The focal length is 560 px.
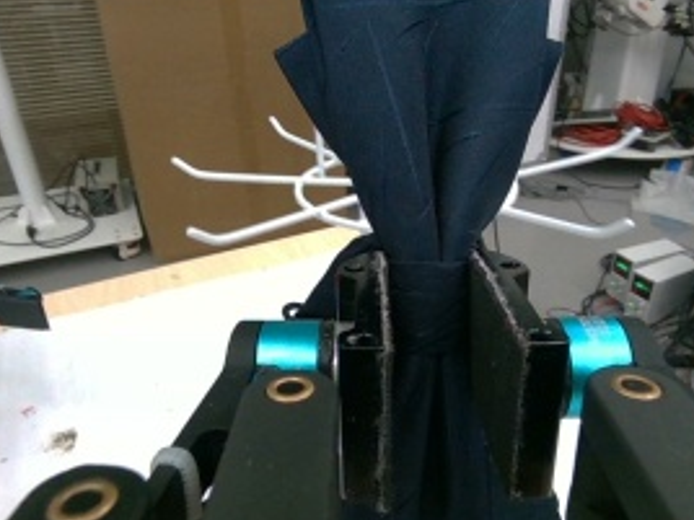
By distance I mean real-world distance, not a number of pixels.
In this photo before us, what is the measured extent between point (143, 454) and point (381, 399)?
14.25 inches

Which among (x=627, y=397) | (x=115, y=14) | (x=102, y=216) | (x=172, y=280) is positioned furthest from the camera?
(x=102, y=216)

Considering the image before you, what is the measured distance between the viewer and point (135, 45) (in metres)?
1.747

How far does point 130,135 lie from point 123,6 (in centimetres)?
38.9

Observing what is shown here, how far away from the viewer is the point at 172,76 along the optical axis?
1.822 m

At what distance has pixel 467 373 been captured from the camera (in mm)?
105

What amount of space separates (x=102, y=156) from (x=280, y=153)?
0.914 meters

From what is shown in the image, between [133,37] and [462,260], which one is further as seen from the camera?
[133,37]

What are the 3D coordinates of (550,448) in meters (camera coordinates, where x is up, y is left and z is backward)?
(-0.027, -0.029, -0.079)

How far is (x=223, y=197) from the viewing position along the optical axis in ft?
6.745

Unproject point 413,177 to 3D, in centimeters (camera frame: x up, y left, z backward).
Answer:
(1.4, -1.2, -9.8)

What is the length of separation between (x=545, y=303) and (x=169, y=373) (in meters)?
1.527

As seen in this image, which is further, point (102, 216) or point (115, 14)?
point (102, 216)

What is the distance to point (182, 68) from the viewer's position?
5.970ft

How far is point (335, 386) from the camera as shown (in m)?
0.066

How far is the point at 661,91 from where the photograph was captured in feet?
9.854

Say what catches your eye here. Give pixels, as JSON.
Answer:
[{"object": "bow tie", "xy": [425, 174]}]

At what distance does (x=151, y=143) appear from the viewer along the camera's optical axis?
190.3 centimetres
